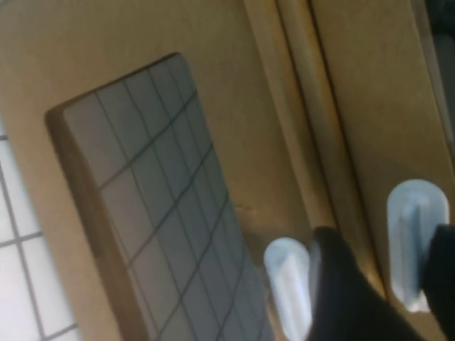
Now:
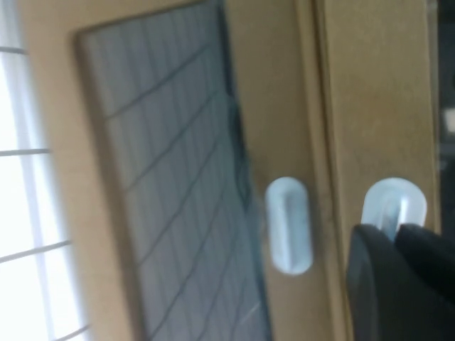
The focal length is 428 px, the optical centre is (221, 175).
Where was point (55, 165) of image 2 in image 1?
[50, 247]
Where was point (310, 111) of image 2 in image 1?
[293, 161]
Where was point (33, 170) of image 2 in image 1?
[31, 254]
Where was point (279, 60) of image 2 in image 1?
[247, 109]
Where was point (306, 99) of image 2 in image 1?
[285, 149]
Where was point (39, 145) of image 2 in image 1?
[34, 227]
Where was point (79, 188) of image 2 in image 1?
[77, 268]
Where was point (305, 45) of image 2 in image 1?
[271, 89]
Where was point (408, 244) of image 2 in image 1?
on the gripper
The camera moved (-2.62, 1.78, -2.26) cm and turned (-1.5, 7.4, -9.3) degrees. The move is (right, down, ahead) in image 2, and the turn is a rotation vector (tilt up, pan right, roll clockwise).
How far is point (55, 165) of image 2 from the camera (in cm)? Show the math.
Match in image 1: (50, 247)
Lens distortion: small
With the camera's turn undone = (50, 247) rotated by (1.5, -7.4, 9.3) degrees = (-26, 205)
Disparity in x = -26 - 55 = -81 px
Pixels from centre = -26 - 221 = -247 px
Depth = (focal length * move right - pixels from centre * move ahead) / disparity = (428 * (-2.62) - (-247) * (-2.26)) / (-81) = (-1121.36 - 558.22) / (-81) = -1679.58 / (-81) = 20.7 cm
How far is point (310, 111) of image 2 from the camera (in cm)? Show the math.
Match in image 1: (293, 161)
Lens distortion: small
With the camera's turn undone = (293, 161) rotated by (1.5, -7.4, 9.3) degrees = (240, 157)
Disparity in x = 240 - 310 = -70 px
Pixels from centre = 240 - 221 = 19 px
Depth = (focal length * move right - pixels from centre * move ahead) / disparity = (428 * (-2.62) - 19 * (-2.26)) / (-70) = (-1121.36 - (-42.94)) / (-70) = -1078.42 / (-70) = 15.4 cm
